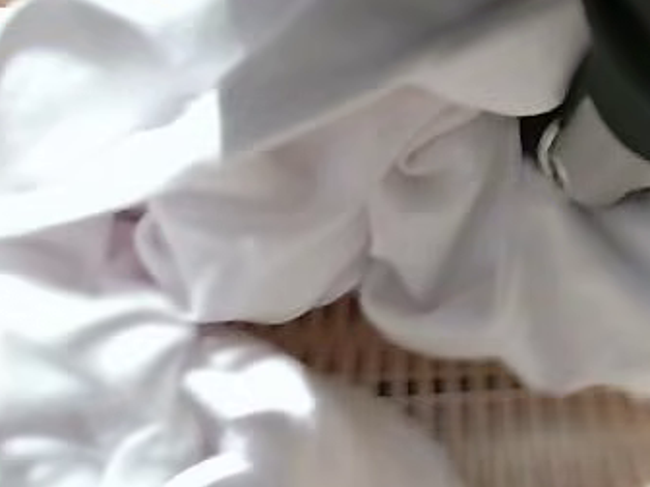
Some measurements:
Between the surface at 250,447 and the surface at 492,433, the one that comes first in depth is the surface at 250,447.
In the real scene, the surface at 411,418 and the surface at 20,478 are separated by 8.4 centimeters, point to point.
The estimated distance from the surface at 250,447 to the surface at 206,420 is 1.3 centimeters.
